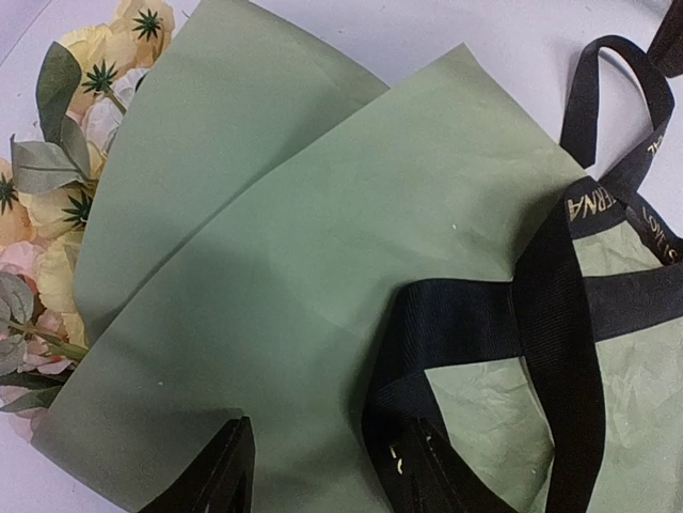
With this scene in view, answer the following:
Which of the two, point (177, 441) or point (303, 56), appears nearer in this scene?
point (177, 441)

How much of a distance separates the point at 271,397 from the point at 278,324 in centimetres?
2.2

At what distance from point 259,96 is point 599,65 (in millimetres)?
250

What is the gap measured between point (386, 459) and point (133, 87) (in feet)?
0.636

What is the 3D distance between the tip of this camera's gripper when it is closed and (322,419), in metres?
0.007

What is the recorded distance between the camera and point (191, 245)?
10.0 cm

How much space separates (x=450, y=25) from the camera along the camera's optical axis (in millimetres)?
211

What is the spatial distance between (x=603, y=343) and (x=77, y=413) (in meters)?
0.188

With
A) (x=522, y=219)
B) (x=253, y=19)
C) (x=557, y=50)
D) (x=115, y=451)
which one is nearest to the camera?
(x=115, y=451)

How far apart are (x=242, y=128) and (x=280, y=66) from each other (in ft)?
0.138

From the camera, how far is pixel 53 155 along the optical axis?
4.68 inches

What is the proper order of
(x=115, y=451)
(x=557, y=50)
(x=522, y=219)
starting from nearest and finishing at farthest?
(x=115, y=451)
(x=522, y=219)
(x=557, y=50)

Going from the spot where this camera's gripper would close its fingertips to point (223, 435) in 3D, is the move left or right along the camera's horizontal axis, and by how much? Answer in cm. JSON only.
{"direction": "left", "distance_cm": 2.7}

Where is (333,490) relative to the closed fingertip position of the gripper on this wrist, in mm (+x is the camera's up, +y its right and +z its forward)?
(-25, 0, 6)

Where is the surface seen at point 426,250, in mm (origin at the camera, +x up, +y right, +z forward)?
(0, 29, 111)

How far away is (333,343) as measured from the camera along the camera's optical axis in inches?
4.00

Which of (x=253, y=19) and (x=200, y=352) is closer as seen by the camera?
(x=200, y=352)

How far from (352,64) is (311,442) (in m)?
0.171

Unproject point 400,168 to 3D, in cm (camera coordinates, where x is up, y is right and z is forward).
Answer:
(2.7, 2.3, 11.7)

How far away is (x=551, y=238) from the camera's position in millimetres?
110

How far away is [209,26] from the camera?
5.34 inches

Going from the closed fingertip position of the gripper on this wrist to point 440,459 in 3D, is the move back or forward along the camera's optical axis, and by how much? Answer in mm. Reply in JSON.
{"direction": "back", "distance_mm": 25}

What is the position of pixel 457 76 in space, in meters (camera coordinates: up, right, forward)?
(0.071, 0.051, 0.131)

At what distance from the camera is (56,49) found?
0.120 meters

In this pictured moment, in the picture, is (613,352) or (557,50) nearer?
(613,352)

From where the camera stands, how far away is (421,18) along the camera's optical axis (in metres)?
0.213

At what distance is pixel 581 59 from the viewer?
0.640ft
